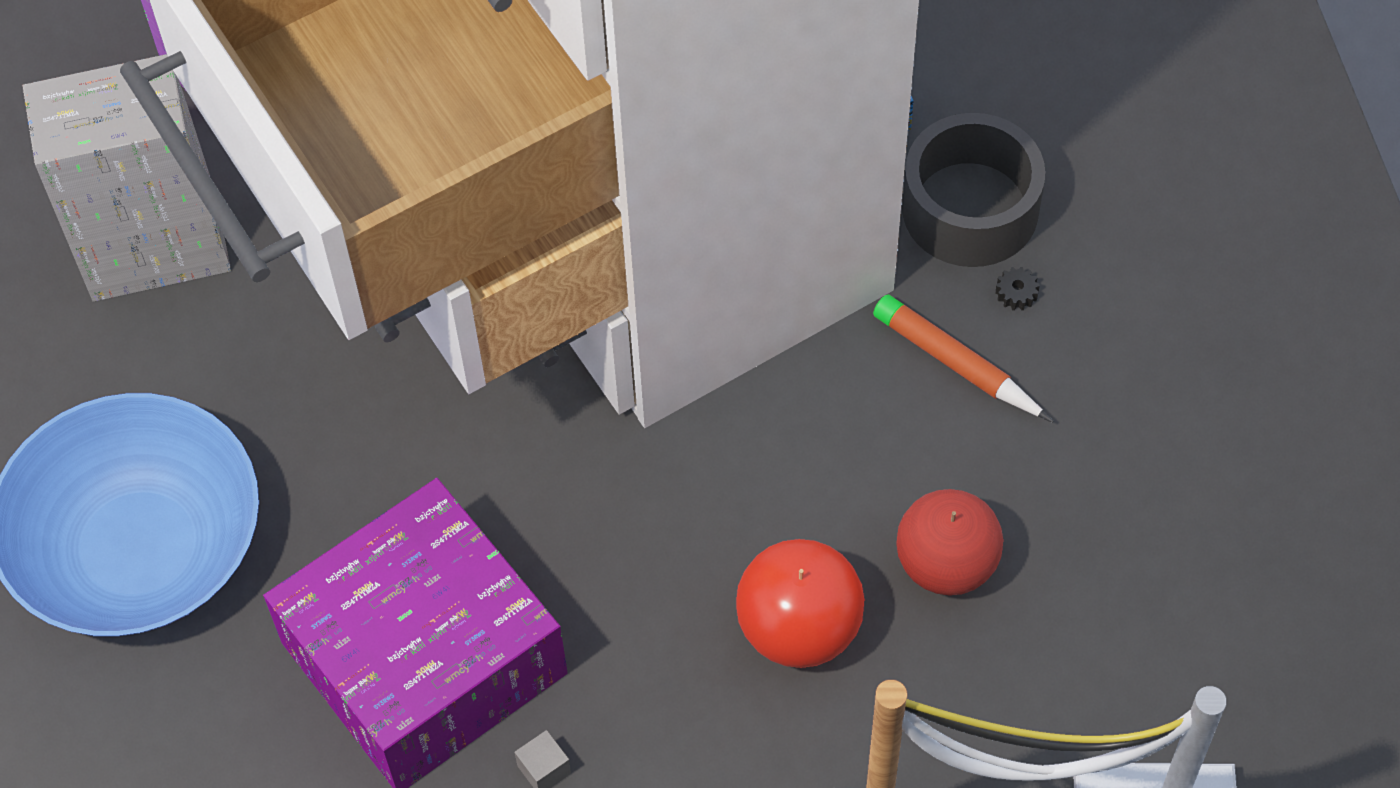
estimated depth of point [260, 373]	1.79 meters
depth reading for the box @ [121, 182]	1.71 meters
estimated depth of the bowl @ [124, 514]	1.73 meters
